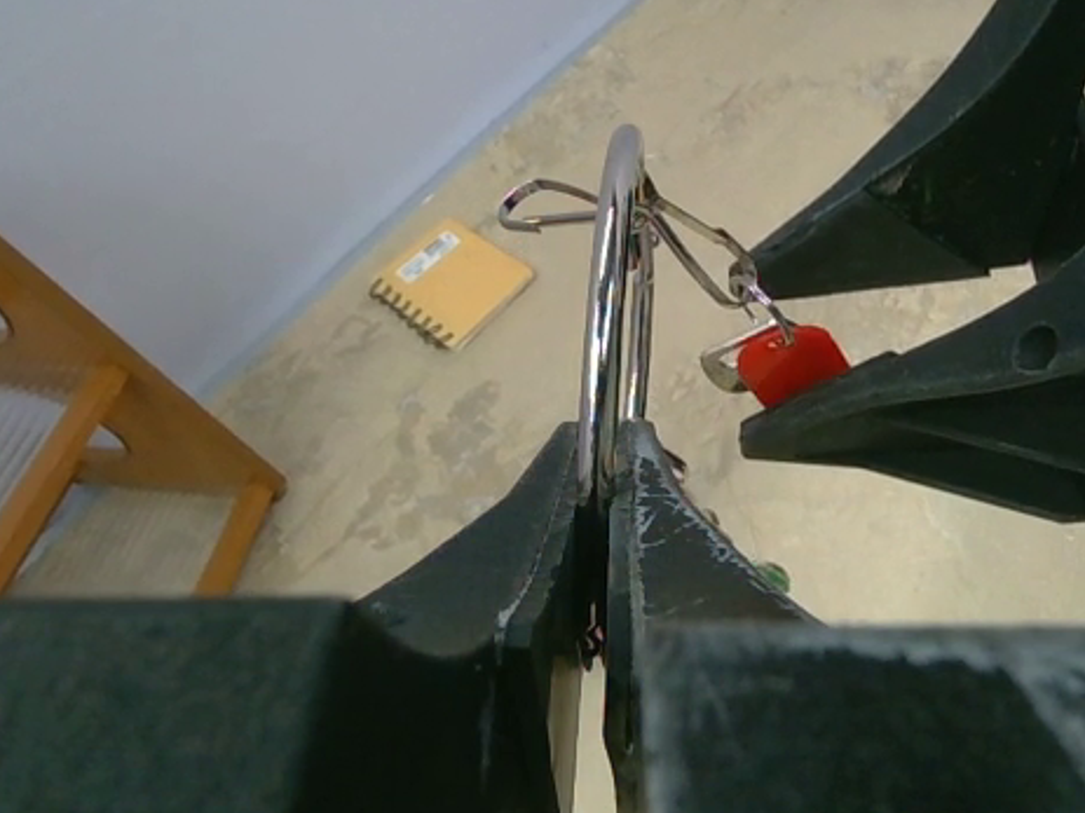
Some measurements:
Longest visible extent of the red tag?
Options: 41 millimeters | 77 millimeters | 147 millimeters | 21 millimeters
21 millimeters

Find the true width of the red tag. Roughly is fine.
14 millimeters

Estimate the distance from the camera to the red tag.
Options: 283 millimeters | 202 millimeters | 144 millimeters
202 millimeters

